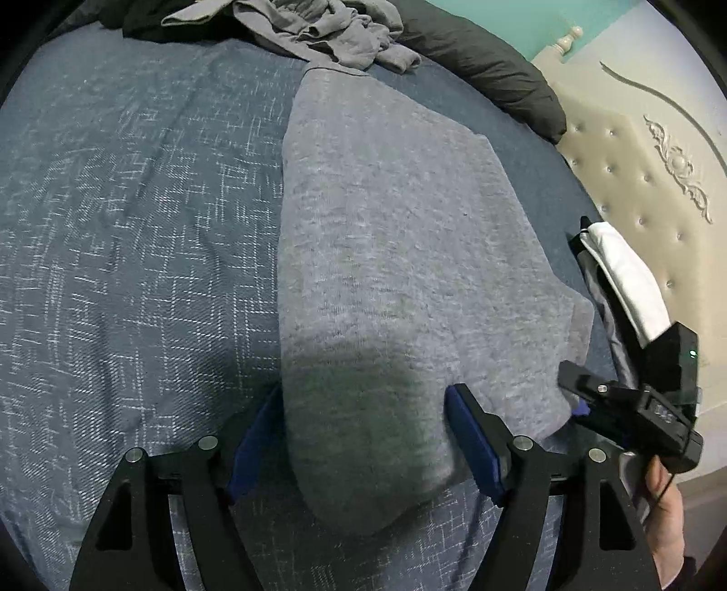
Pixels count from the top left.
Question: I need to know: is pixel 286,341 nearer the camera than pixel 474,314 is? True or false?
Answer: True.

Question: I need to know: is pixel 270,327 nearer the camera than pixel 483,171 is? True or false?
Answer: True.

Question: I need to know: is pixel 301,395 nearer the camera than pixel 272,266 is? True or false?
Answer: True.

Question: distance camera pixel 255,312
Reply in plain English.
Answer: That's 12.2cm.

